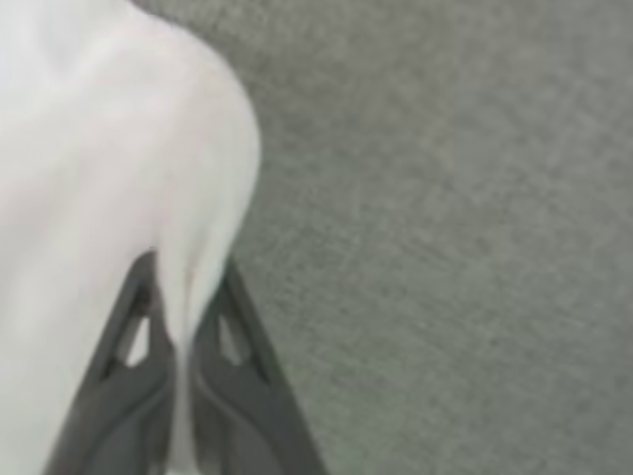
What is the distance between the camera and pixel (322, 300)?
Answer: 132 mm
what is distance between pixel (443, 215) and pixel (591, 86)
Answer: 36 mm
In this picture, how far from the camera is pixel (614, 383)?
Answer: 151 mm
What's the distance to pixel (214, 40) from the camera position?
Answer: 120 mm
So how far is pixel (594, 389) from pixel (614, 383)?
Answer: 4 mm
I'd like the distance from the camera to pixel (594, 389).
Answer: 150 mm
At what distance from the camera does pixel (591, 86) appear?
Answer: 141 mm
